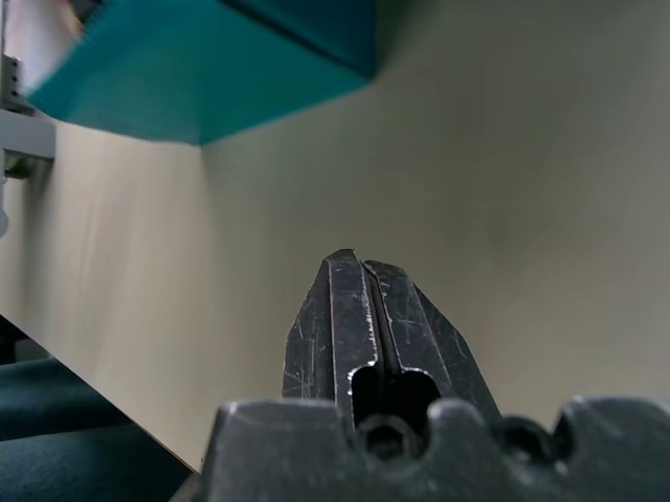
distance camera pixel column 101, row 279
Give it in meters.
0.318 meters.
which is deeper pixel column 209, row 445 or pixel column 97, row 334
Pixel column 97, row 334.
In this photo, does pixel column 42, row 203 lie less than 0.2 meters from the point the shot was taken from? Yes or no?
No.
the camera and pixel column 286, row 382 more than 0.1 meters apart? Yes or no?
No.
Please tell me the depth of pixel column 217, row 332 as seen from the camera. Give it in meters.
0.213 meters.
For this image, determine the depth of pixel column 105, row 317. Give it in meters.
0.310 meters.
